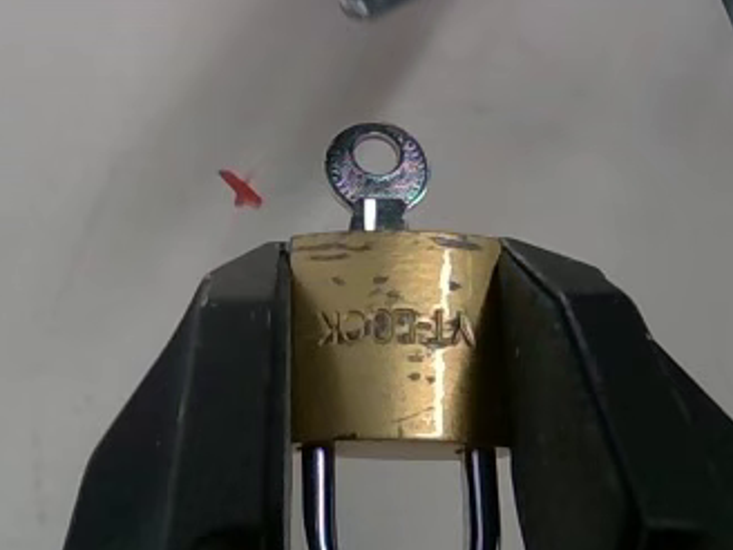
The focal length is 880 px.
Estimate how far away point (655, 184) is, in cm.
24.9
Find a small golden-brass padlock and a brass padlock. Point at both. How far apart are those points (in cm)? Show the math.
Small golden-brass padlock: at (392, 309), depth ≈ 9.2 cm
Brass padlock: at (396, 358), depth ≈ 8.9 cm
Gap across the image ≈ 0.5 cm
Depth gap = 9.2 - 8.9 = 0.3 cm
Distance = √(gap across the image² + depth gap²) = √(0.5² + 0.3²) = 0.6 cm
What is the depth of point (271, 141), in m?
0.243
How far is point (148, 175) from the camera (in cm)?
23.3
